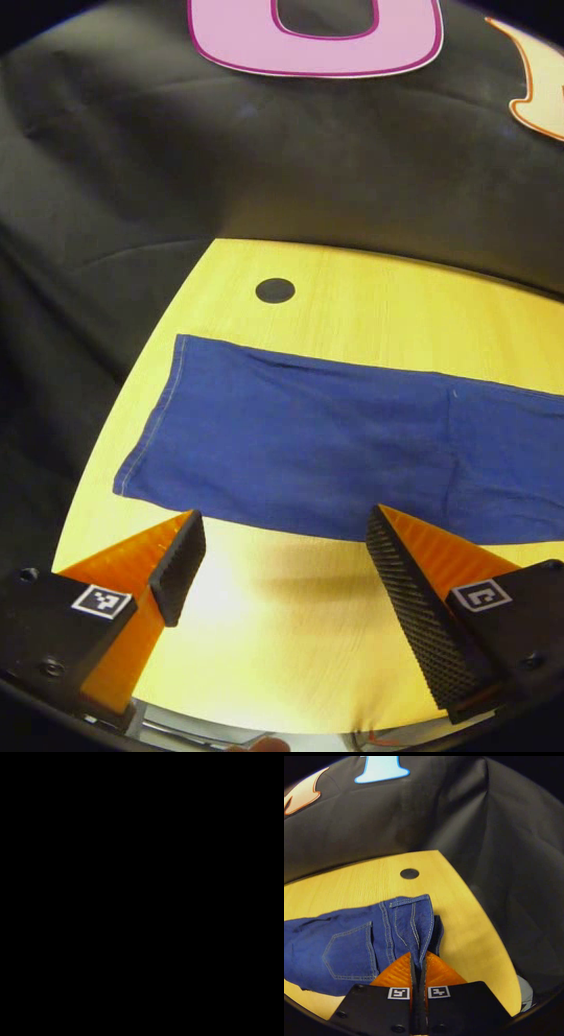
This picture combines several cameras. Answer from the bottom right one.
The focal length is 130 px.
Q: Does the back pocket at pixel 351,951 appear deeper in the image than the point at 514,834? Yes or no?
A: no
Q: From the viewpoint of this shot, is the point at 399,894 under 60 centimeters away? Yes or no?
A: yes
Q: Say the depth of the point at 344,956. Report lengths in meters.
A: 0.149 meters
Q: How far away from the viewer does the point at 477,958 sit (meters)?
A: 0.171 meters
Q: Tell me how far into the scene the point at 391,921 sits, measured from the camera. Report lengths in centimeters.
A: 19.6 centimeters
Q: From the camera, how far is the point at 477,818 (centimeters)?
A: 32.7 centimeters
